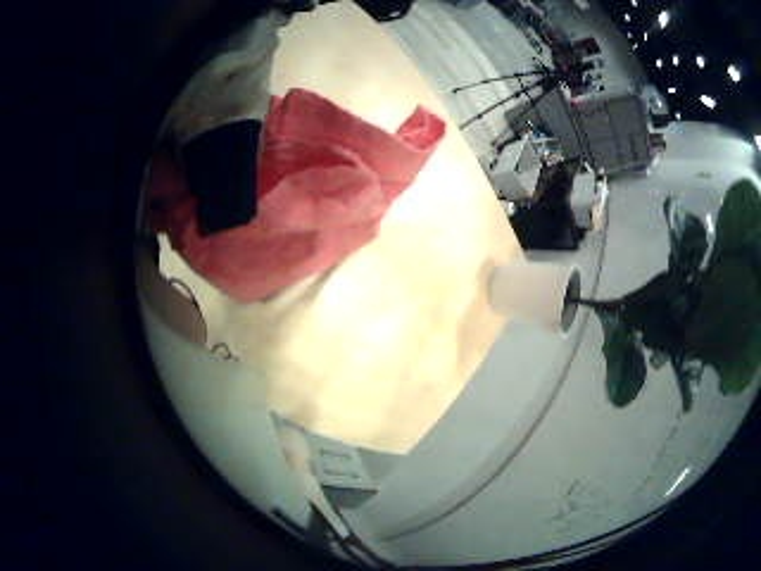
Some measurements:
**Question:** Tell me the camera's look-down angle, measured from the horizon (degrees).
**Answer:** 72

